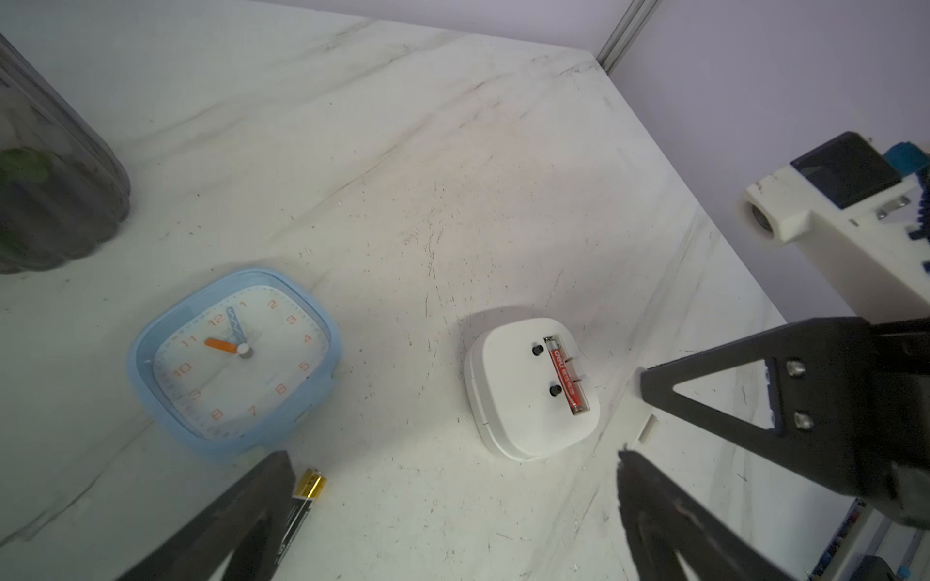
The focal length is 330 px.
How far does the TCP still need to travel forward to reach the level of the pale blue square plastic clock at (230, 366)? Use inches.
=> 3.3 inches
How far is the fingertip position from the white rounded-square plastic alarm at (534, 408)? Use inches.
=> 5.8 inches
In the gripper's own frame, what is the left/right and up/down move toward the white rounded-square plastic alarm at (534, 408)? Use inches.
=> right: 2.1 inches; down: 3.4 inches
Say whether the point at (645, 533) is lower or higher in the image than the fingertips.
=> lower
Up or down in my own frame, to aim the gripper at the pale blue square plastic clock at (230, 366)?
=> down
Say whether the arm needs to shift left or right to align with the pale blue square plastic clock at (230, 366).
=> left
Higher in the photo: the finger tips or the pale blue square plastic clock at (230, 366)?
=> the pale blue square plastic clock at (230, 366)
